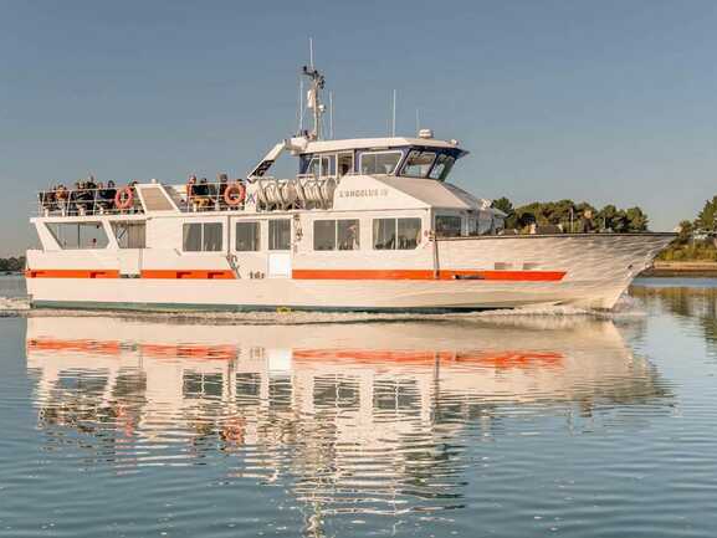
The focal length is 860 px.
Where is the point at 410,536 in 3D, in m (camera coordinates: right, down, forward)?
(0.46, 2.37, 7.64)

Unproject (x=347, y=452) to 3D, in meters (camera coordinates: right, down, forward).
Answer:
(-0.14, 2.28, 10.70)

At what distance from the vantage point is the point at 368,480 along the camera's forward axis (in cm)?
945

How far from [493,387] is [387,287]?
18053 mm

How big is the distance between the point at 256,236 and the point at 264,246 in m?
0.61

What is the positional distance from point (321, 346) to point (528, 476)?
14.8 m

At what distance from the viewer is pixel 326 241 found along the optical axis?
115 feet

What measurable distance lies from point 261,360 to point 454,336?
796 cm

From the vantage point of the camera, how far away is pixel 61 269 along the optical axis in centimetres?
4084

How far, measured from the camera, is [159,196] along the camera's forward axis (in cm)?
3939

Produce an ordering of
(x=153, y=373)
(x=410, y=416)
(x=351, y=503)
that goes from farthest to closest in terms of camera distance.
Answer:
(x=153, y=373) > (x=410, y=416) > (x=351, y=503)

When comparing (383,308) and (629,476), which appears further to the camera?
(383,308)

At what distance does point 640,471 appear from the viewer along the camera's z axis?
9.74 m

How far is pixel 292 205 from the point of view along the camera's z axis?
36.4 metres

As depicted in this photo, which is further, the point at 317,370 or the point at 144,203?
the point at 144,203

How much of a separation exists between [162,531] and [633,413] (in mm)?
8134

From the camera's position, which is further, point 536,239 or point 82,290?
point 82,290

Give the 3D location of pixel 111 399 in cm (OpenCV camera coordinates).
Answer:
(-425, 224, 1483)

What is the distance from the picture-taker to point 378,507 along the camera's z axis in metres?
8.42

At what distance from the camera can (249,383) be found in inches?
660

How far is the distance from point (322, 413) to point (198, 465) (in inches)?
147

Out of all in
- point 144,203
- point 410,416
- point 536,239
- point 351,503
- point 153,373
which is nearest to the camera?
point 351,503

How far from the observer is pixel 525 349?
22.5 metres
